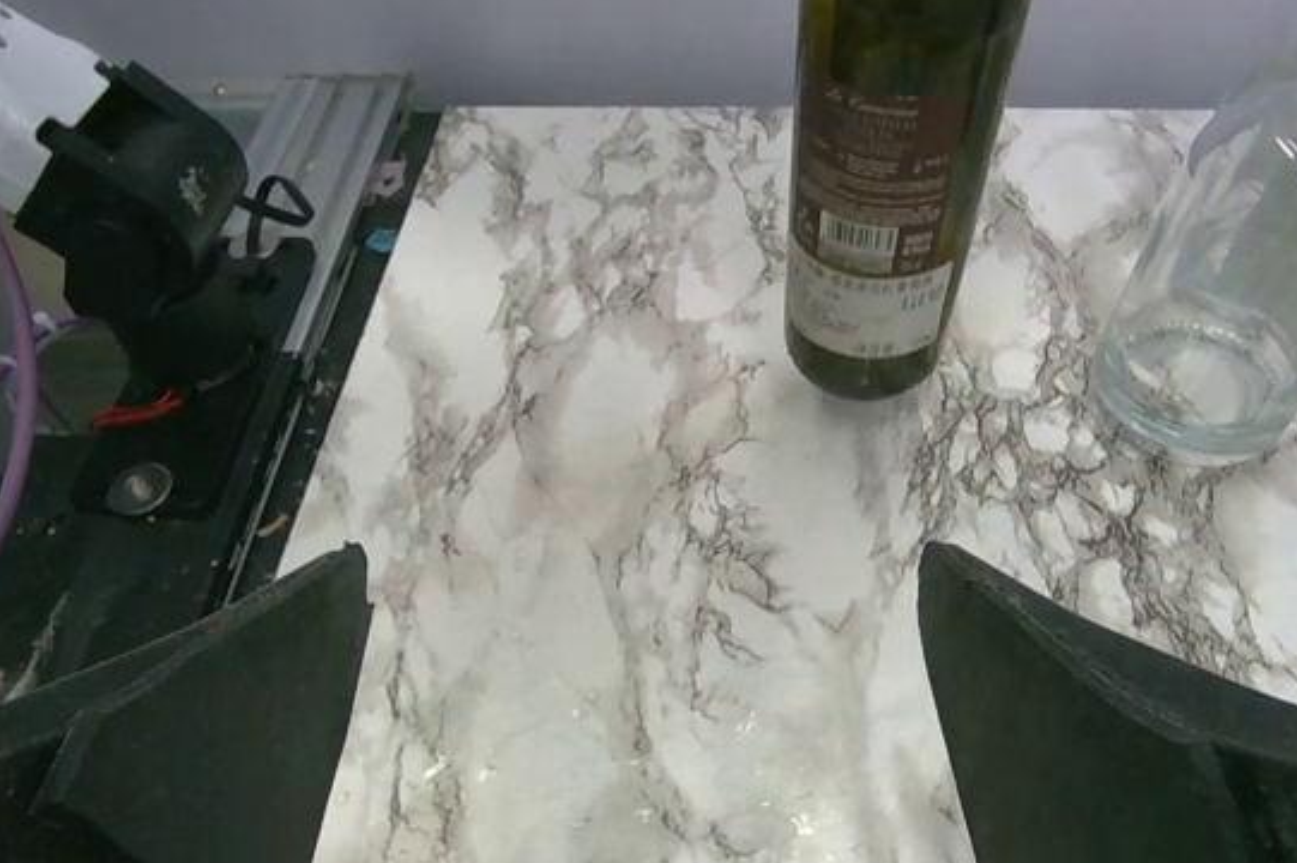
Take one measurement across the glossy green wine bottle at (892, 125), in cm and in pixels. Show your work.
Physical size: about 6.9 cm
Endpoints: (798, 103), (991, 150)
Size in the image = sqrt((991 - 798)^2 + (150 - 103)^2) = 199 px
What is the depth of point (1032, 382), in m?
0.483
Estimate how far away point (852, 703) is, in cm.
37.7
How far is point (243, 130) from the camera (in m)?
0.654
